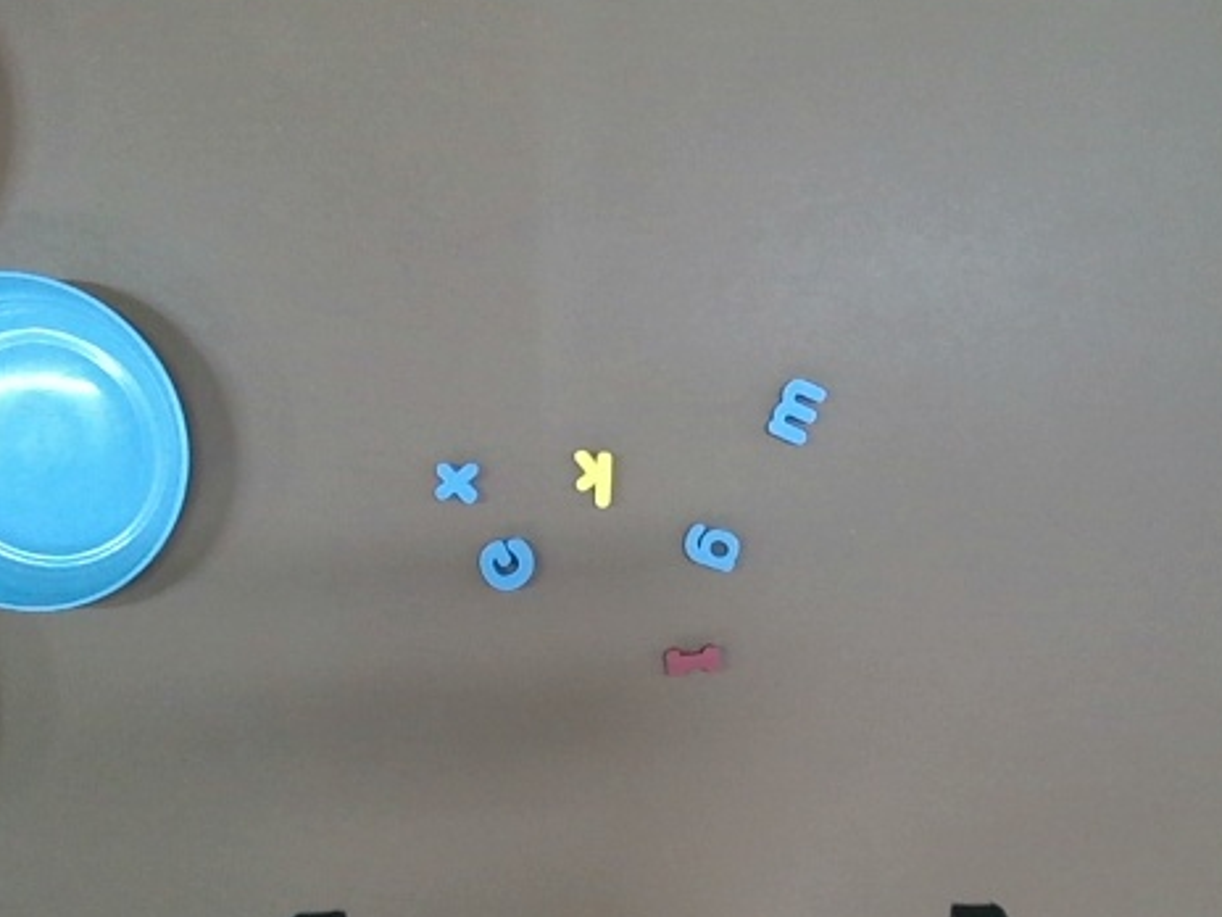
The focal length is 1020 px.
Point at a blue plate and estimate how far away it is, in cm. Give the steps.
Location: (30, 444)
Opposite edges: (28, 275), (28, 610)
Apparent span = 610 - 275 = 335 px
True span: about 19.7 cm
Distance = focal length * true span / apparent span = 1020 * 19.7 / 335 = 60.0 cm
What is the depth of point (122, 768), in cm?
65.3
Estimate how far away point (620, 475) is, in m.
0.620
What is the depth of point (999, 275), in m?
0.601
